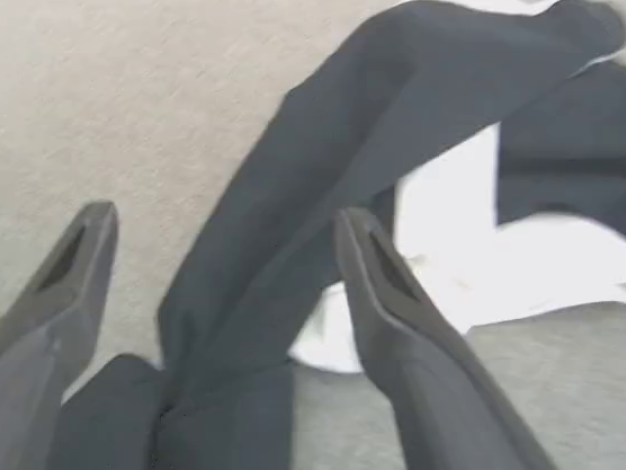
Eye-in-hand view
(1) Work out how far pixel column 186, row 460 is from the camera's viewpoint. In millimetres, please. Tell me briefly.
Solution: That's 203 mm.
(2) Give the depth of pixel column 55, row 92 relative to the camera. In millimetres, please. Tell me briefly.
Solution: I'd say 364 mm.
(3) Which object lies further away from the lens, pixel column 413, row 107 or pixel column 431, row 354? Tell me briefly.
Solution: Pixel column 413, row 107, it's more distant.
(4) Pixel column 279, row 286 is how far from pixel column 435, row 45, in millimetres? Tell me briefly.
Solution: roughly 109 mm
(5) Tell me the distance from the camera to pixel column 279, row 286. In millimetres, please. Tell me briefly.
Solution: Maybe 200 mm.
